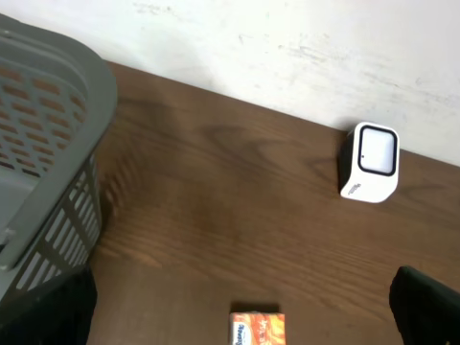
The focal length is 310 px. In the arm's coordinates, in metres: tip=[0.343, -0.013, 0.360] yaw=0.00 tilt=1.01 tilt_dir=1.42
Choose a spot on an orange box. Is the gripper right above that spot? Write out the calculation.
Orange box: at (259, 329)
Where the gripper would land: (173, 339)
Error right in the picture ≈ 0.106 m
Error up in the picture ≈ 0.013 m
Picture right, in the arm's axes = (cos(yaw), sin(yaw)) = (cos(0.00), sin(0.00)) = (1.000, 0.000)
Picture up, in the arm's axes = (-sin(yaw), cos(yaw)) = (0.000, 1.000)
Move = error right × picture right + error up × picture up = 0.106 × (1.000, 0.000) + 0.013 × (0.000, 1.000) = (0.106, 0.013) m
New position = tip + move = (0.343, -0.013) + (0.106, 0.013) = (0.449, 0.000) m
Length of the move = √(0.106² + 0.013²) = 0.107 m
Lined up (within 0.02 m)? 0.107 ≥ 0.02, so no
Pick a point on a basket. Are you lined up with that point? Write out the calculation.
Basket: at (24, 90)
Where the gripper would land: (173, 339)
Error right in the picture ≈ -0.173 m
Error up in the picture ≈ 0.196 m
Picture right, in the arm's axes = (cos(yaw), sin(yaw)) = (cos(0.00), sin(0.00)) = (1.000, 0.000)
Picture up, in the arm's axes = (-sin(yaw), cos(yaw)) = (0.000, 1.000)
Move = error right × picture right + error up × picture up = -0.173 × (1.000, 0.000) + 0.196 × (0.000, 1.000) = (-0.173, 0.196) m
New position = tip + move = (0.343, -0.013) + (-0.173, 0.196) = (0.170, 0.183) m
Length of the move = √((-0.173)² + 0.196²) = 0.261 m
Lined up (within 0.02 m)? 0.261 ≥ 0.02, so no
